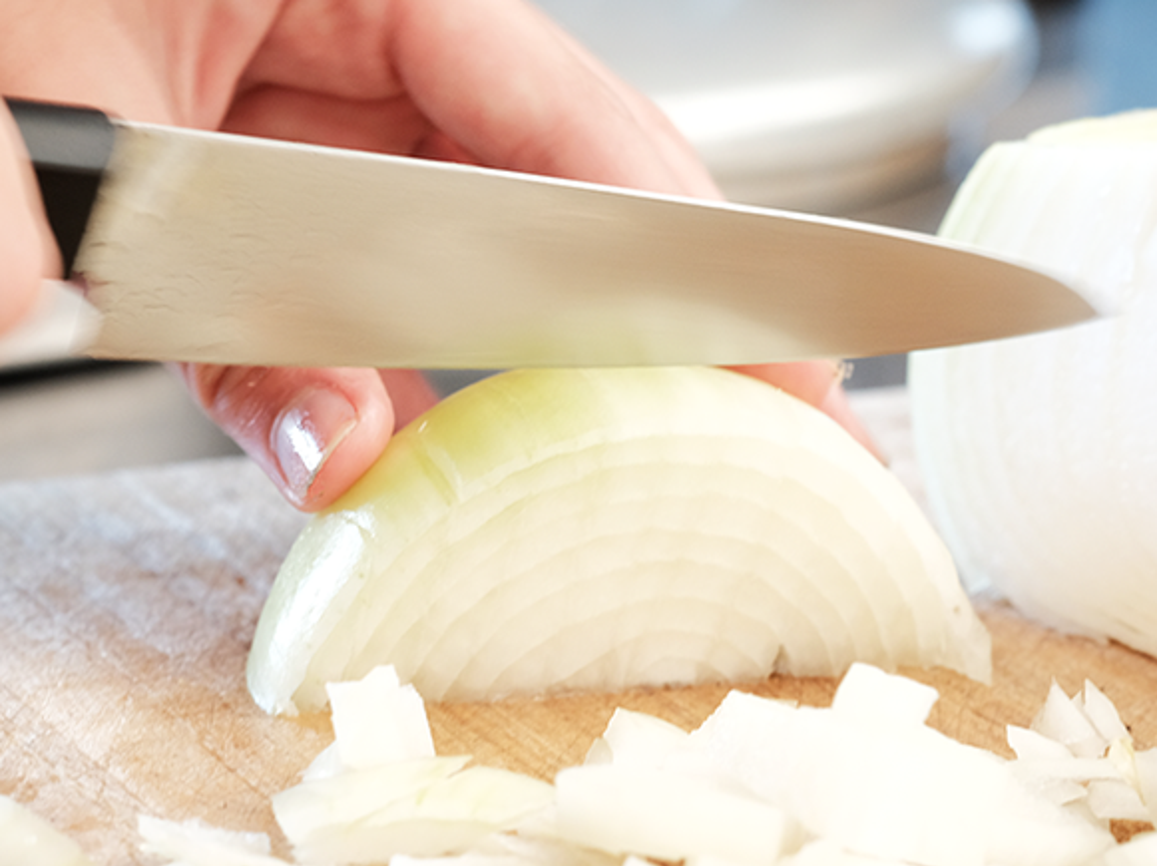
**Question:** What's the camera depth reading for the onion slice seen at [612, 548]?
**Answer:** 26.3 centimetres.

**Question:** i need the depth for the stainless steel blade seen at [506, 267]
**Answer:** 24.8 centimetres.

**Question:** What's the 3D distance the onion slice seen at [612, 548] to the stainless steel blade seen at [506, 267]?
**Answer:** 3.5 centimetres.

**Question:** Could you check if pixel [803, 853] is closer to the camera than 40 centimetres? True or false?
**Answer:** True.

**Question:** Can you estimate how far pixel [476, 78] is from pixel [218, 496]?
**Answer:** 7.1 centimetres.

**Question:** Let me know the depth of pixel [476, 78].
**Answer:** 29.2 centimetres.

